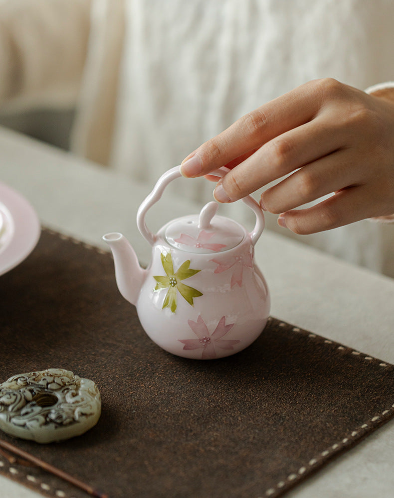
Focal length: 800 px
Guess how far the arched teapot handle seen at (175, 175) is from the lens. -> I'd say 39.3 cm.
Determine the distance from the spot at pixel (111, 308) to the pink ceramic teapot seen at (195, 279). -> About 8.5 cm apart.
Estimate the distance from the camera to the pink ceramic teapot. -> About 39.9 cm.
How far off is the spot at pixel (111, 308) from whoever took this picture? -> It's about 46.7 cm away.
